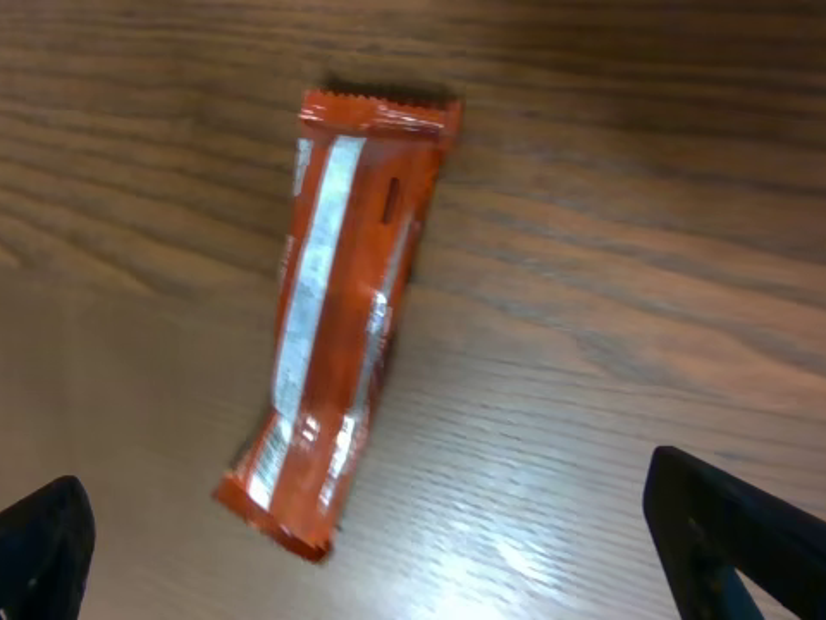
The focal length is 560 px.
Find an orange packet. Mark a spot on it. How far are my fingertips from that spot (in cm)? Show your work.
Where the fingertips would meet: pixel (350, 513), depth ≈ 9.5 cm
Orange packet: pixel (377, 140), depth ≈ 17.6 cm
Forward = object depth - fingertip depth = 17.6 - 9.5 = 8.1 cm
Right of the fingertips ≈ 0.9 cm
Down from the fingertips ≈ -8.8 cm
Distance = √(forward² + right² + down²) = √(8.1² + 0.9² + (-8.8)²) = 12.0 cm
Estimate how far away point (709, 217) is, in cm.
16.0
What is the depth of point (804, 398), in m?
0.16
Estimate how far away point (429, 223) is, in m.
0.19
